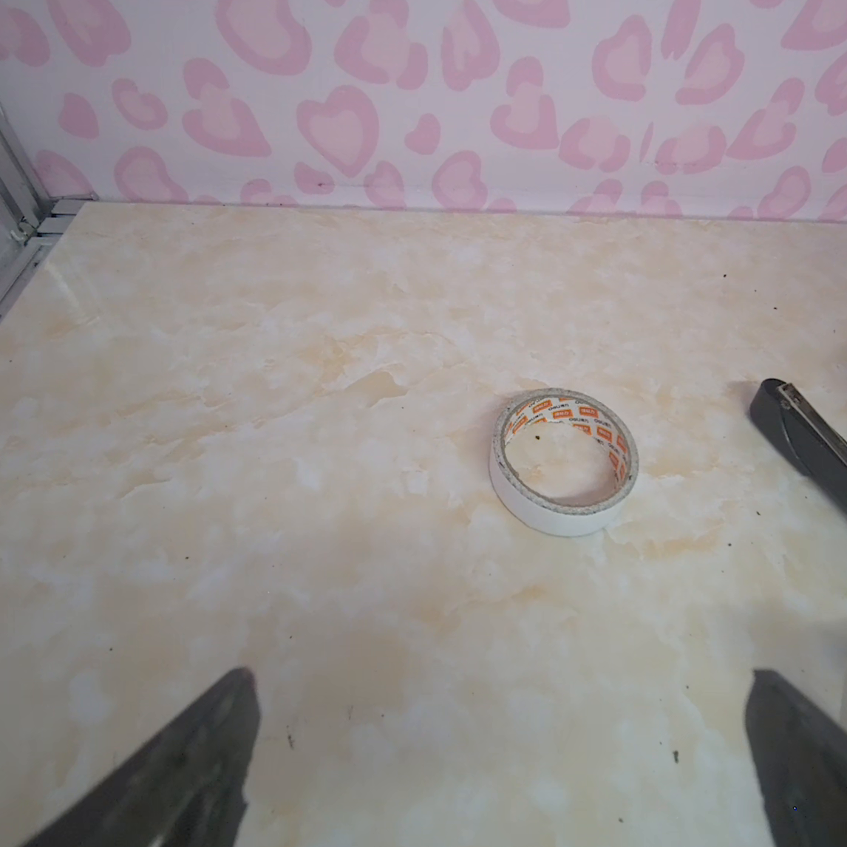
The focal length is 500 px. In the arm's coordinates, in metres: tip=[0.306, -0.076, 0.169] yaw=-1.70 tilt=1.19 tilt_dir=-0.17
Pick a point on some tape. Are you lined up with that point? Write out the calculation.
Tape: at (543, 512)
Where the gripper would land, going straight down: (454, 803)
Error right in the picture ≈ 0.044 m
Error up in the picture ≈ 0.123 m
Picture right, in the arm's axes = (cos(yaw), sin(yaw)) = (cos(-1.70), sin(-1.70)) = (-0.129, -0.992)
Picture up, in the arm's axes = (-sin(yaw), cos(yaw)) = (0.992, -0.129)
Move = error right * picture right + error up * picture up = 0.044 * (-0.129, -0.992) + 0.123 * (0.992, -0.129) = (0.116, -0.060) m
New position = tip + move = (0.306, -0.076) + (0.116, -0.060) = (0.422, -0.136) m
Distance to move = sqrt(0.116^2 + (-0.060)^2) = 0.131 m
Lined up (within 0.02 m)? 0.131 >= 0.02, so no
